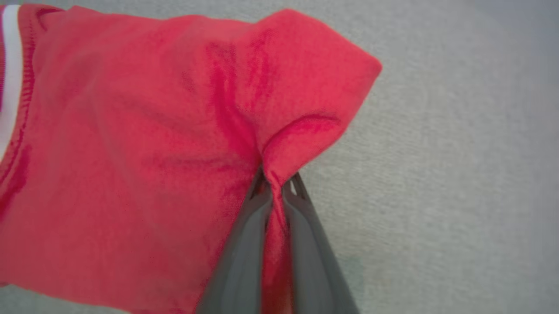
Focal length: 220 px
<question>Length of the straight line joining pixel (x=377, y=256) and pixel (x=460, y=178), in cm? Format: JSON</question>
<answer>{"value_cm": 7.7}</answer>
<question>Length of the straight line joining pixel (x=381, y=161) and pixel (x=502, y=281), in cm? Format: JSON</question>
<answer>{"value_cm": 11.8}</answer>
<question>Length of the straight line joining pixel (x=491, y=187) and pixel (x=447, y=247), in cm? Format: JSON</question>
<answer>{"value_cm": 5.3}</answer>
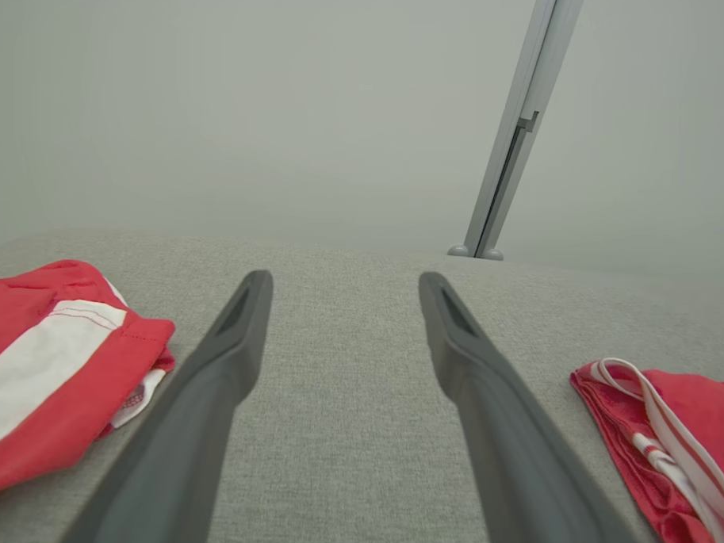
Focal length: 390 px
<question>Length of the straight line joining pixel (x=443, y=133) and pixel (x=365, y=30), in cm? Format: JSON</question>
<answer>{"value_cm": 20.4}</answer>
<question>Length of the straight line joining pixel (x=604, y=215) and pixel (x=696, y=69), in cm? Format: JSON</question>
<answer>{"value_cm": 27.1}</answer>
<question>Length of the straight line joining pixel (x=323, y=45) and pixel (x=349, y=401), in cm? Format: JSON</question>
<answer>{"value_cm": 54.8}</answer>
